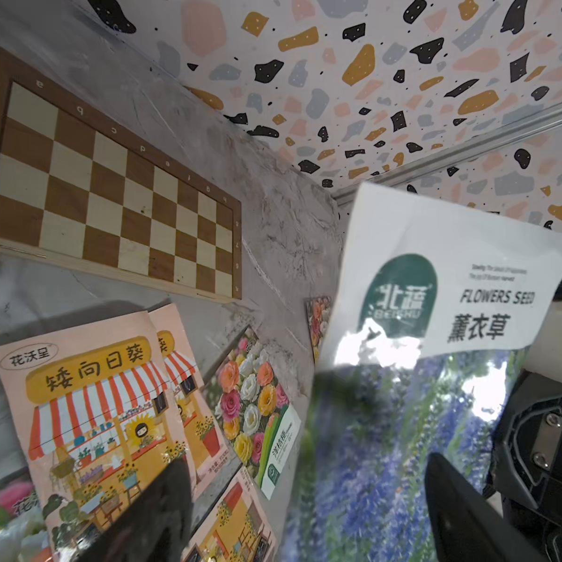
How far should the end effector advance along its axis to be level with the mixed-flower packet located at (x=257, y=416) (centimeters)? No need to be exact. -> Around 23 centimeters to go.
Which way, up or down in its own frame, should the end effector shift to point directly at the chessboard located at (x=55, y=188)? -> In the gripper's frame, the vertical direction toward the chessboard located at (x=55, y=188) is up.
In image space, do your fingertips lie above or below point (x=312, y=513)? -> The fingertips appear above point (x=312, y=513) in the camera image.
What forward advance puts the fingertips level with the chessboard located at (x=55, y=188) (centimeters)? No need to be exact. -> That'd be 17 centimeters.
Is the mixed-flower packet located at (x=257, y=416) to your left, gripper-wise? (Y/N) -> Y
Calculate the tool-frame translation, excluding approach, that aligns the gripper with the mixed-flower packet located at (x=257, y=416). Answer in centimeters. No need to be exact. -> It's 7 centimeters to the left and 22 centimeters down in the gripper's frame.
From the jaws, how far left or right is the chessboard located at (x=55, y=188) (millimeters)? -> 179 millimeters to the left, approximately.
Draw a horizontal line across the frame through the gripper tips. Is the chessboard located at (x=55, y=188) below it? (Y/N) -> N.
